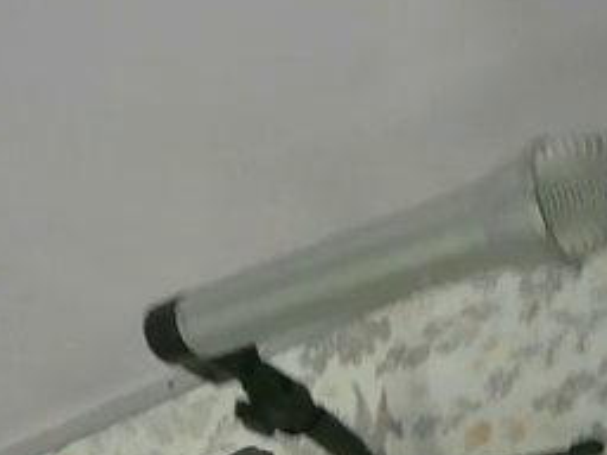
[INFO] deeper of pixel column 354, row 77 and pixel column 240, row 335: Pixel column 354, row 77.
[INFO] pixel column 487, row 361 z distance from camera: 0.699 m.
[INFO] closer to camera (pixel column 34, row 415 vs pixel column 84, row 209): Pixel column 84, row 209.
